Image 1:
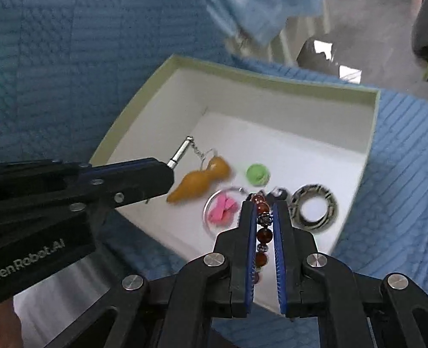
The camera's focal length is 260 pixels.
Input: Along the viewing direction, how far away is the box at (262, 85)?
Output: Depth: 0.235 meters.
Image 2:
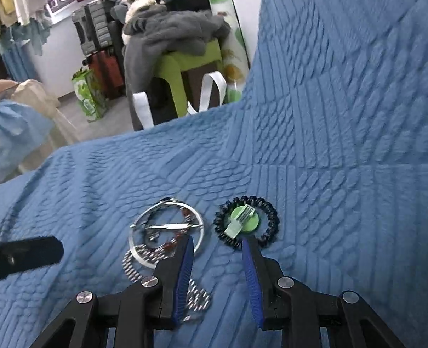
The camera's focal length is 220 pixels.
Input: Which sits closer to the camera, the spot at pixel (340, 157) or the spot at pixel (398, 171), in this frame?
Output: The closer one is the spot at pixel (398, 171).
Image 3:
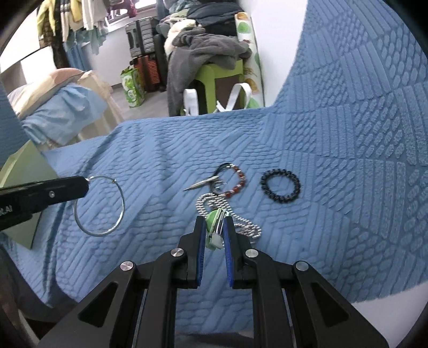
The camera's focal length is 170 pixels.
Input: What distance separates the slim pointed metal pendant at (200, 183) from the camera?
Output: 0.214 meters, roughly.
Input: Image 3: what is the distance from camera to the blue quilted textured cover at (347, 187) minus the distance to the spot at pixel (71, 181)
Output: The gap is 0.026 meters.
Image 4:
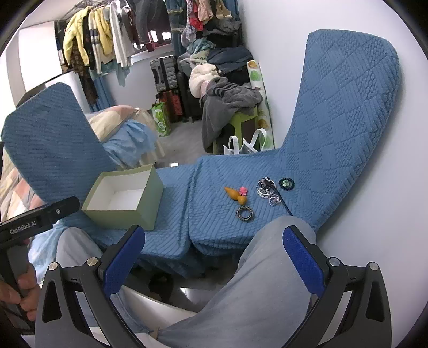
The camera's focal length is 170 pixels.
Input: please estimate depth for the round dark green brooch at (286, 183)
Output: Its depth is about 0.517 meters.
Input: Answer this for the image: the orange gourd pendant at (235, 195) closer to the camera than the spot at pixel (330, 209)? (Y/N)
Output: N
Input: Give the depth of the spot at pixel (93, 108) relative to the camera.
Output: I'd estimate 1.944 meters.
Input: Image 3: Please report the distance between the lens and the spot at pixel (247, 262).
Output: Approximately 0.073 meters.
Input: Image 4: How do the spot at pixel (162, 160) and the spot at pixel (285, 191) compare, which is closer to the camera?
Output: It's the spot at pixel (285, 191).
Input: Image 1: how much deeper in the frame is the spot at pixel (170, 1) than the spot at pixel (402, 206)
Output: Estimated 0.060 meters.
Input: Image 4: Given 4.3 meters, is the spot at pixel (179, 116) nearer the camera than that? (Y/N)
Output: Y
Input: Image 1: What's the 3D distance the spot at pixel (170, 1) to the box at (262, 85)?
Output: Best guess: 0.174 meters.
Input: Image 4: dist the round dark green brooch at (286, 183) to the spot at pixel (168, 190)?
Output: 0.404 meters or so.
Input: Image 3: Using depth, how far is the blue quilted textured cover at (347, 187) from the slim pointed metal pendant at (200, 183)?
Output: Straight line: 0.177 meters.
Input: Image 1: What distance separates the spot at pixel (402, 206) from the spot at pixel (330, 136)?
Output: I get 0.111 meters.
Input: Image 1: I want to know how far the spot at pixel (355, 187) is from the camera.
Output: About 0.247 meters from the camera.
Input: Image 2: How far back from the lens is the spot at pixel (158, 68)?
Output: I'd say 0.549 meters.
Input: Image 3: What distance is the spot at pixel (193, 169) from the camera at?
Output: Approximately 0.231 meters.
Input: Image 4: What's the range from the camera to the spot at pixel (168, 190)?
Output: Around 0.553 meters.
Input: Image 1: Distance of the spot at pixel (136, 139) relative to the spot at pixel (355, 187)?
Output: My estimate is 0.251 meters.
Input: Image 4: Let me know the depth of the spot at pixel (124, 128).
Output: Its depth is about 0.761 meters.
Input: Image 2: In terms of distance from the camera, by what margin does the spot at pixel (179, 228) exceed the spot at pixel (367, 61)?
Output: 0.111 meters farther.
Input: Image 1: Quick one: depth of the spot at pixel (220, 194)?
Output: Close to 0.307 meters.
